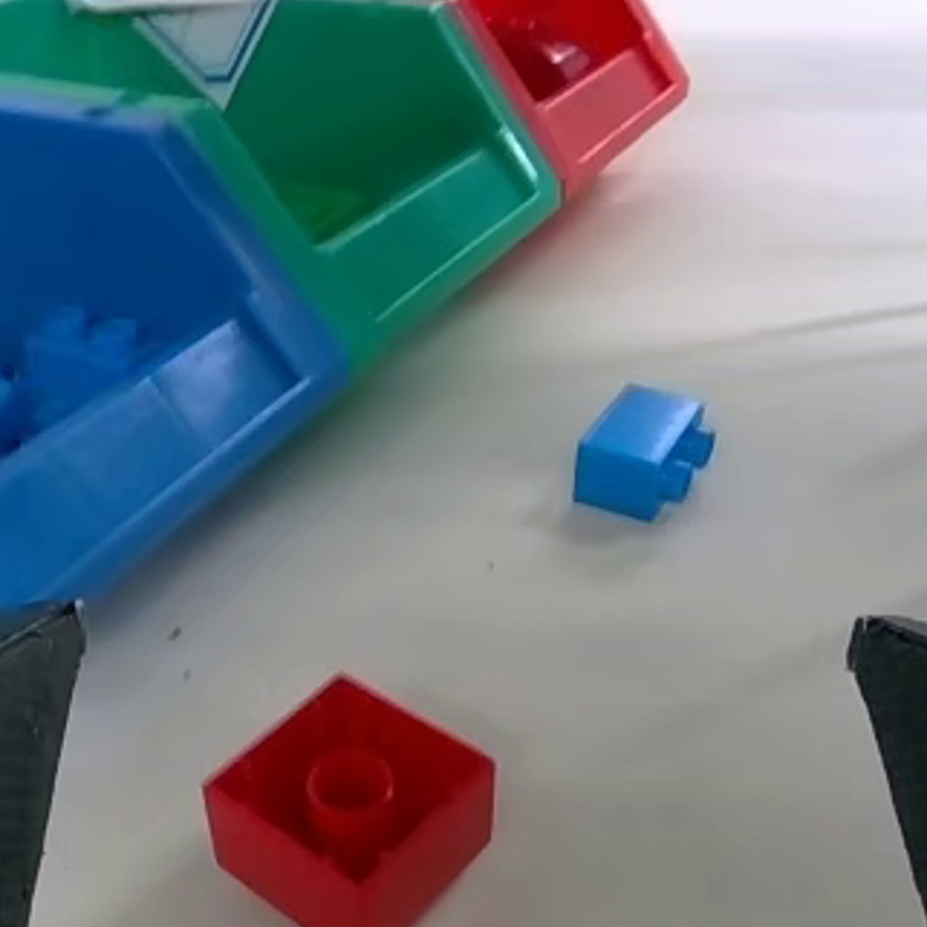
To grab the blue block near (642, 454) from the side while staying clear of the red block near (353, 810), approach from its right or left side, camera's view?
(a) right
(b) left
(a) right
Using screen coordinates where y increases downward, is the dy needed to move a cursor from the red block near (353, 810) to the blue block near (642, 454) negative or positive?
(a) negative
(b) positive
(a) negative
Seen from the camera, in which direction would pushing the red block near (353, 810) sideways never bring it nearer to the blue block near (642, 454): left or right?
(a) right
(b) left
(b) left
